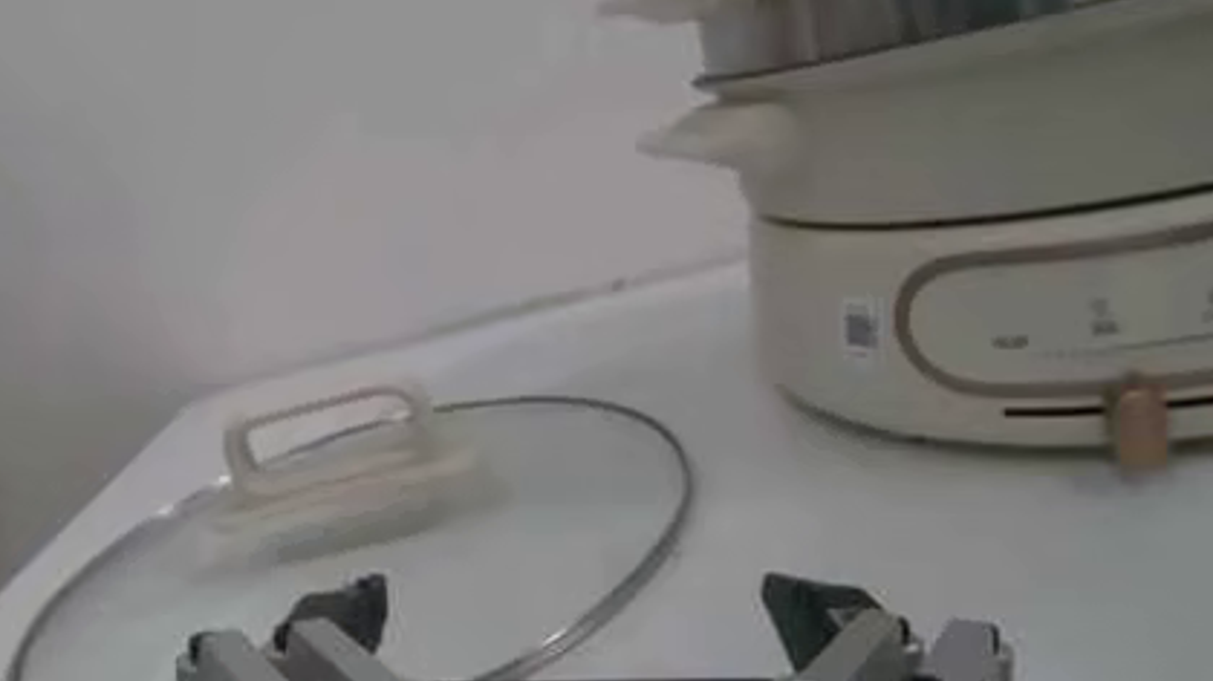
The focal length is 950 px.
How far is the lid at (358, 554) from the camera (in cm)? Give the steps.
True span ≈ 29.0 cm
Opposite edges: (15, 657), (682, 459)
Apparent span = √((682 − 15)² + (657 − 459)²) = 696 px
Depth = focal length × true span / apparent span = 950 × 29.0 / 696 = 39.6 cm
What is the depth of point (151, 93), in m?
0.699
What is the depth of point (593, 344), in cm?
61.1
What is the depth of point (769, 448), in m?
0.401
